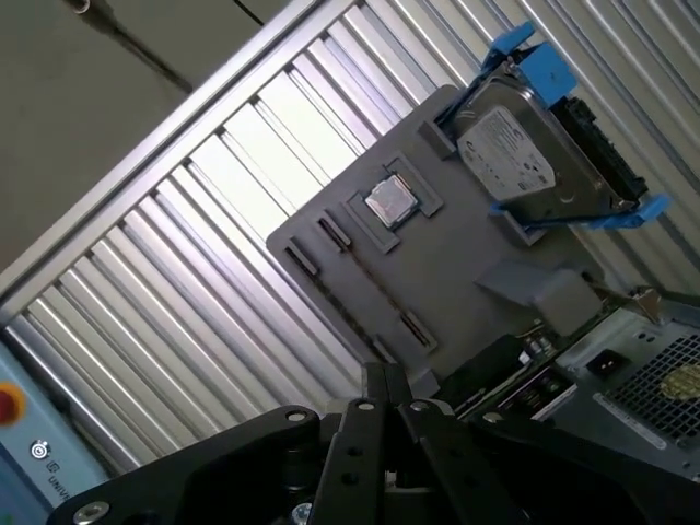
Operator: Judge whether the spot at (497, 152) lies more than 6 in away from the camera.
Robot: yes
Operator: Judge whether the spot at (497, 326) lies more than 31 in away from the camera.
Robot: no
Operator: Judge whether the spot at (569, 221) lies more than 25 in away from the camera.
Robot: no
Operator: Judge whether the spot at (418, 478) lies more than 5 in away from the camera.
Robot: no
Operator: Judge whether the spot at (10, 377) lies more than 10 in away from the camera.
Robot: yes
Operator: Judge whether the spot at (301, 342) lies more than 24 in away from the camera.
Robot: no
